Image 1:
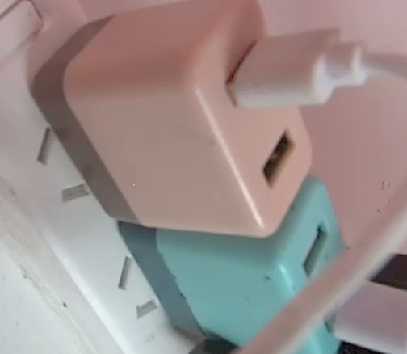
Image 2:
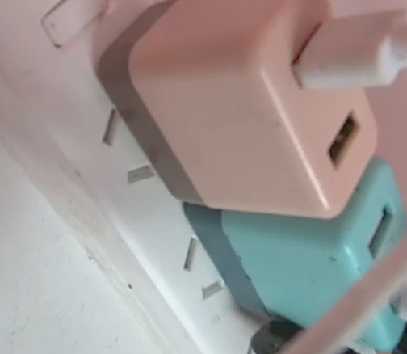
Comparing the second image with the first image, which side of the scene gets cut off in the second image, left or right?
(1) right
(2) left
1

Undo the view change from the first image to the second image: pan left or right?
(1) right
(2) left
1

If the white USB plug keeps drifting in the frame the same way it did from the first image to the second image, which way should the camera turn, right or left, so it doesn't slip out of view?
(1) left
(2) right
2

